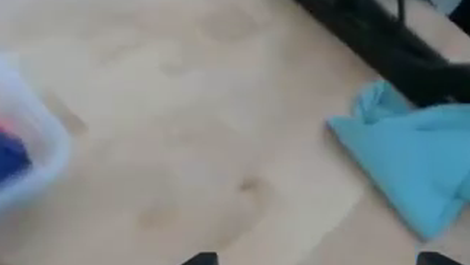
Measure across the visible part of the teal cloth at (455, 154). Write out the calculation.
Real size ≈ 12.9 cm
Endpoints: (434, 236), (469, 103)
Apparent size = √((469 − 434)² + (236 − 103)²) = 138 px
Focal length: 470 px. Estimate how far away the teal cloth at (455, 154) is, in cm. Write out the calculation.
Depth = focal length × real size ÷ apparent size = 470 × 12.9 ÷ 138 = 43.9 cm
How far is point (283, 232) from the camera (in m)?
0.372
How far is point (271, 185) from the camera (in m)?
0.391
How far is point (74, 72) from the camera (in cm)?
38.3
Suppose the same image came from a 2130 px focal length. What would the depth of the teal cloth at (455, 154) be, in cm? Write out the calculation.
Depth = focal length × real size ÷ apparent size = 2130 × 12.9 ÷ 138 = 199.1 cm
